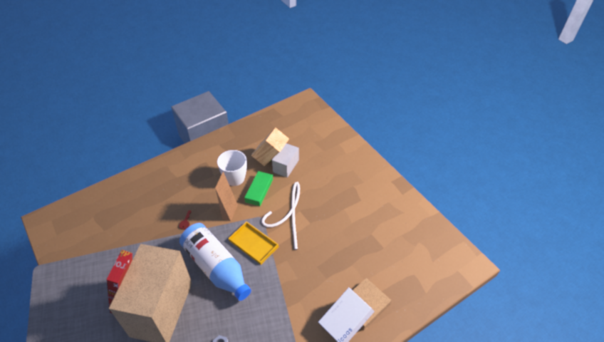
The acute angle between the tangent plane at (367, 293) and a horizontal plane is 0°.
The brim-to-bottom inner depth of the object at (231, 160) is 0.060 m.
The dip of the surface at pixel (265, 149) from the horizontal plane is 90°.
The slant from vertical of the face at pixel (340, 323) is 68°.
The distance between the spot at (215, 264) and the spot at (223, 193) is 0.161 m.
